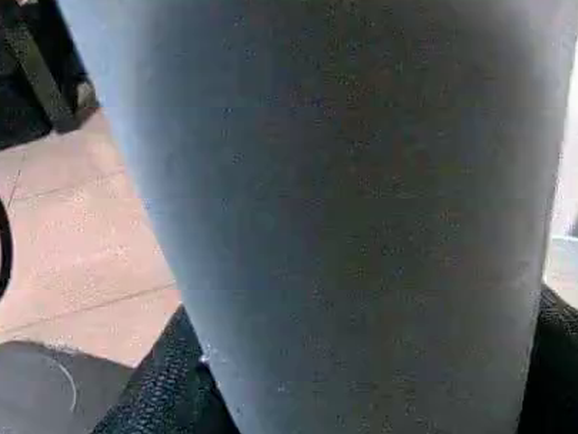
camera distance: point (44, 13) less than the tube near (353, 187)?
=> no
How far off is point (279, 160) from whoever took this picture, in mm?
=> Approximately 51 millimetres.
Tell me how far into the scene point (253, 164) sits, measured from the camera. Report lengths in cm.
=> Close to 5.1 centimetres.
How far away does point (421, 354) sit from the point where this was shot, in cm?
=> 6.1 centimetres from the camera.
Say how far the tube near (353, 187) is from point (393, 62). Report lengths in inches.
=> They're about 0.5 inches apart.
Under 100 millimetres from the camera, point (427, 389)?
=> yes
